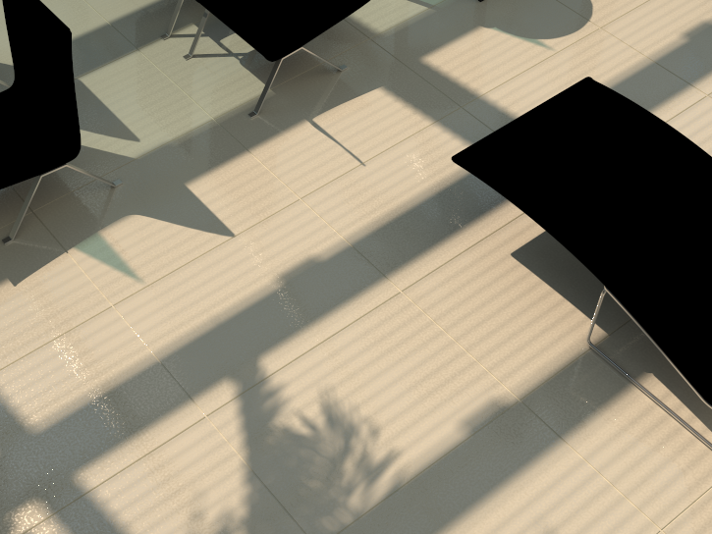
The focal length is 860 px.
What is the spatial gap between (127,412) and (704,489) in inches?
99.0

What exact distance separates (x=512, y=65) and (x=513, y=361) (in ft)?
7.05

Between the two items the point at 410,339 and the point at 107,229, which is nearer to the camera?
the point at 410,339

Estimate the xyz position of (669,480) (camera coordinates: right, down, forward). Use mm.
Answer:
(1317, 883, 3484)

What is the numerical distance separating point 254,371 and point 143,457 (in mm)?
639

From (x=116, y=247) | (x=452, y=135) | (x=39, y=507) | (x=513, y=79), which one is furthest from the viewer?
(x=513, y=79)

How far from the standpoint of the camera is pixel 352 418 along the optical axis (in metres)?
3.73

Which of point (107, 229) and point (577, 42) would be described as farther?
point (577, 42)

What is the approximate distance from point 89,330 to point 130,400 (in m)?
0.47

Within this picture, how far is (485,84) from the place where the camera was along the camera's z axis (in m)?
5.25

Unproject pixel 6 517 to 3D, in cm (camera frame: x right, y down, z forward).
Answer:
(-146, 103, 344)

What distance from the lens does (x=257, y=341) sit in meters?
4.03

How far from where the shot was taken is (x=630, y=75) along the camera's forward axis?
5.28m

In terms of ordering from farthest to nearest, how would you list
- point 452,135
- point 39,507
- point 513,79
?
point 513,79 → point 452,135 → point 39,507

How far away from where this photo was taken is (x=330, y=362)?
3.94 metres

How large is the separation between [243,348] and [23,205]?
4.63ft

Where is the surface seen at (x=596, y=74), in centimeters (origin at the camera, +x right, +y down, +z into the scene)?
(140, -109, 529)

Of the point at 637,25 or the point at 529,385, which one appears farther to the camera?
the point at 637,25

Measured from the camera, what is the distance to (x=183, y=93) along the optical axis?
5.26 m

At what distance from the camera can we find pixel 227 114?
5.12m

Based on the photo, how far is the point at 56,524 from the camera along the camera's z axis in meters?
3.41

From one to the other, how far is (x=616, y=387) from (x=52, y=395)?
2.54 m

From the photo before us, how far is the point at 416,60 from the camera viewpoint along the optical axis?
213 inches
